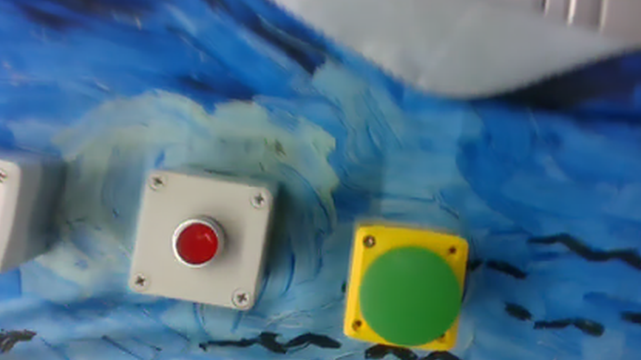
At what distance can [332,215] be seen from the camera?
480mm

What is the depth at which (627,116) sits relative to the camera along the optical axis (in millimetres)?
471

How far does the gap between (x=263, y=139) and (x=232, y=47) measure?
6.6cm

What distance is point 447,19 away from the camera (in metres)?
0.47

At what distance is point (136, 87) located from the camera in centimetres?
47.9

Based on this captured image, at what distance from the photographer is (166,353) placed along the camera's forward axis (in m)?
0.49

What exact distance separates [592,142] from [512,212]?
73 millimetres

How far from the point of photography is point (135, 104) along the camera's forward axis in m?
0.48

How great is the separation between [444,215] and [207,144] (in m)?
0.17

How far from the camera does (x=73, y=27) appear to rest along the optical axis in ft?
1.57

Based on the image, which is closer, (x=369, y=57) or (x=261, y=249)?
(x=261, y=249)

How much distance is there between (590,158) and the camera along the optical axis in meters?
0.48

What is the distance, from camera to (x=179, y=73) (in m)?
0.48

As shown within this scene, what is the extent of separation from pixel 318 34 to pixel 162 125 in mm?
123

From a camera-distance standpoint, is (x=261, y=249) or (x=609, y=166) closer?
(x=261, y=249)

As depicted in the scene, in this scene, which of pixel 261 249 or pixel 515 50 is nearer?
pixel 261 249

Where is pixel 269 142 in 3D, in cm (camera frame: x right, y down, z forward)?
(-3.5, -2.5, 48.0)

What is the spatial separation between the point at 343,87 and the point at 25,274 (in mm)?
253

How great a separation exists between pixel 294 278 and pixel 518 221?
0.526 feet

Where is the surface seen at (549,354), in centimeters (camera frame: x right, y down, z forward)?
(16.0, 12.2, 48.6)

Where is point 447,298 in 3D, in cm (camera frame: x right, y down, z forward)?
(7.3, 6.9, 40.0)
